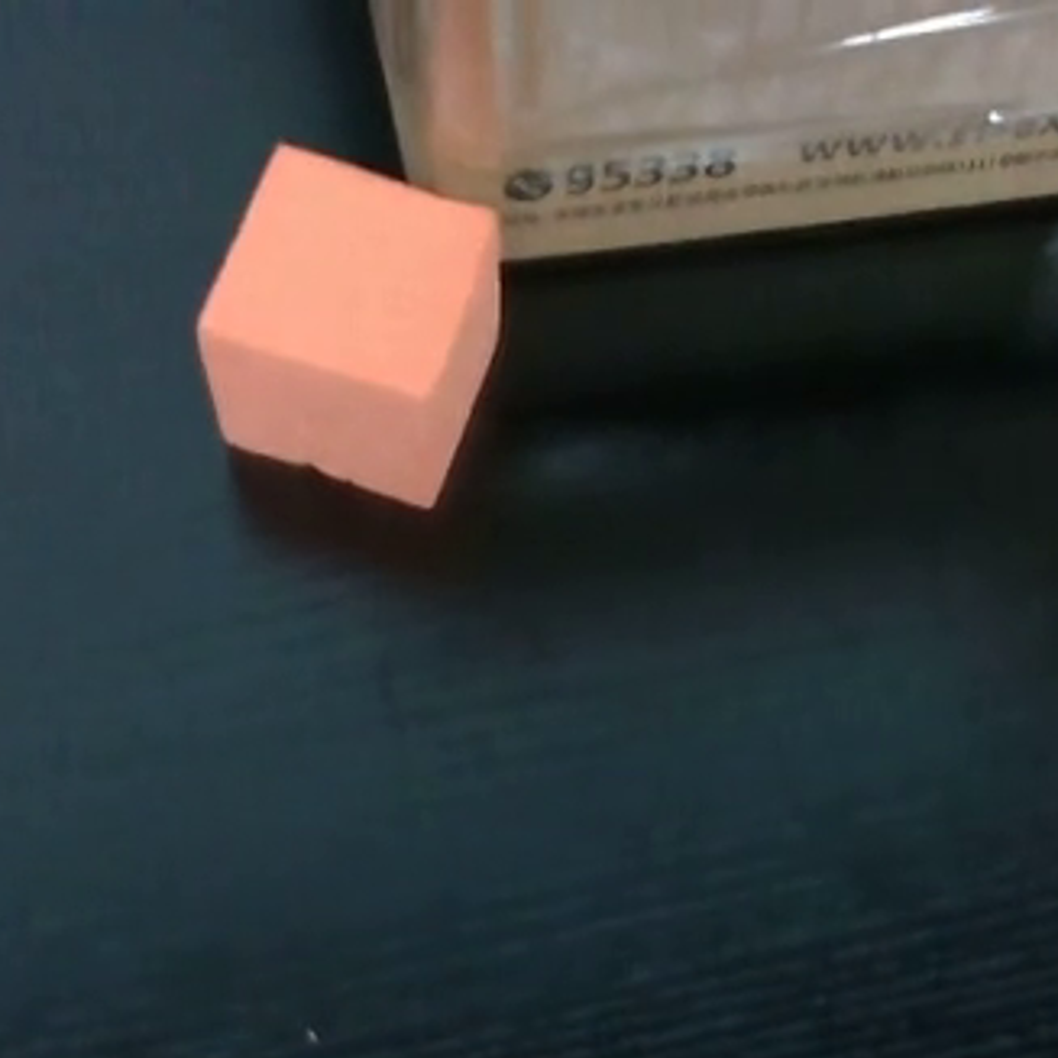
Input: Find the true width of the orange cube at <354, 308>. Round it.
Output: Maybe 5 cm.
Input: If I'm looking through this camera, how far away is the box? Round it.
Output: Looks like 32 cm.
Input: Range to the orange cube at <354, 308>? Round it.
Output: 32 cm from the camera.
